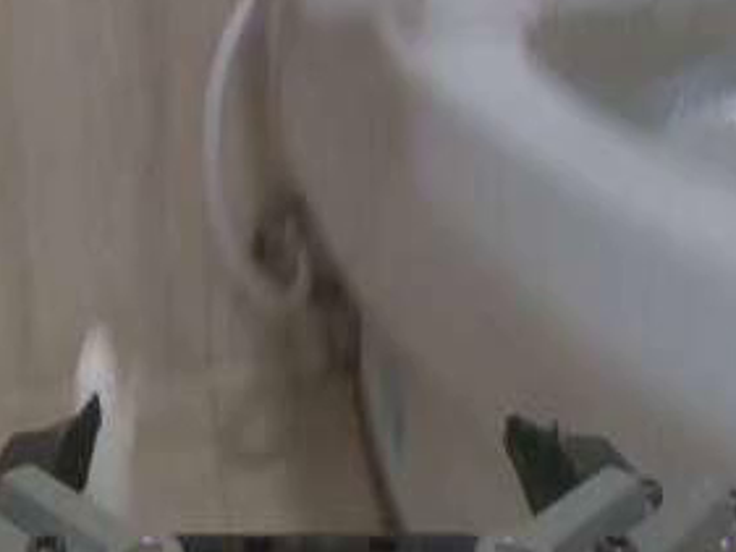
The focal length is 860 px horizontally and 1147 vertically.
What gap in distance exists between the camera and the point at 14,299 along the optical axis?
78.9cm

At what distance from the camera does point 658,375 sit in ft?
1.301

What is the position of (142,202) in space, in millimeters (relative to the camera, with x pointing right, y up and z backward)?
(-230, 55, -836)

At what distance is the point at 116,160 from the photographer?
0.810m

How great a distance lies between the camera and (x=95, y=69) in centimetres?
76.5

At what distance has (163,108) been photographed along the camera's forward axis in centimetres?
82.5

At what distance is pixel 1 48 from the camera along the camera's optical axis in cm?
73.7

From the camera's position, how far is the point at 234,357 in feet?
3.077

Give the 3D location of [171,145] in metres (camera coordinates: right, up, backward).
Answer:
(-0.203, 0.100, -0.840)

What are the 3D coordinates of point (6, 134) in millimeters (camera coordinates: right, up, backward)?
(-339, 98, -754)

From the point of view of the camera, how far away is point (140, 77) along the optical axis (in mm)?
796

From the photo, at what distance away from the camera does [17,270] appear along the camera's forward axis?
785mm
